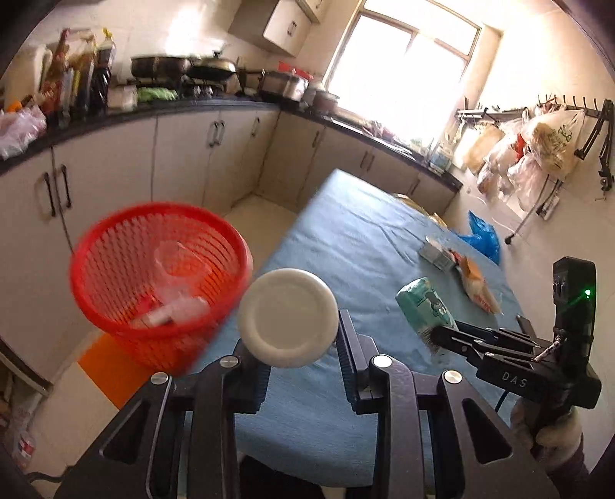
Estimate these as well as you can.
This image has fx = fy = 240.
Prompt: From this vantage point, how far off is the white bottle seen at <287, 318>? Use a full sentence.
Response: Along the camera's viewing axis, the white bottle seen at <287, 318> is 2.9 inches out.

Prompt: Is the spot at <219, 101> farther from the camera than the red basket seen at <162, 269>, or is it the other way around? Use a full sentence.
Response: In terms of distance to the camera, between the spot at <219, 101> and the red basket seen at <162, 269> the larger belongs to the spot at <219, 101>.

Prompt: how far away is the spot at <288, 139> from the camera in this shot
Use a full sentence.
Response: Measured from the camera, the spot at <288, 139> is 63.0 inches away.

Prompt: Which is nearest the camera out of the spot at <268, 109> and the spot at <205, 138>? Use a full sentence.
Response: Between the spot at <268, 109> and the spot at <205, 138>, the one more in the foreground is the spot at <205, 138>.

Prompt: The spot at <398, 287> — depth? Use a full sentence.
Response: The camera is separated from the spot at <398, 287> by 12.9 inches.

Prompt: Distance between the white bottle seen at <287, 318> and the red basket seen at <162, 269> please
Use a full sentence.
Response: As the crow flies, the white bottle seen at <287, 318> to the red basket seen at <162, 269> is 10.2 inches.

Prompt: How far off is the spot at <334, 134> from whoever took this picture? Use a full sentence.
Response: The distance between the camera and the spot at <334, 134> comes out to 59.6 inches.

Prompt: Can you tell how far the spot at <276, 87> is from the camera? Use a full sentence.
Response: The depth of the spot at <276, 87> is 54.5 inches.

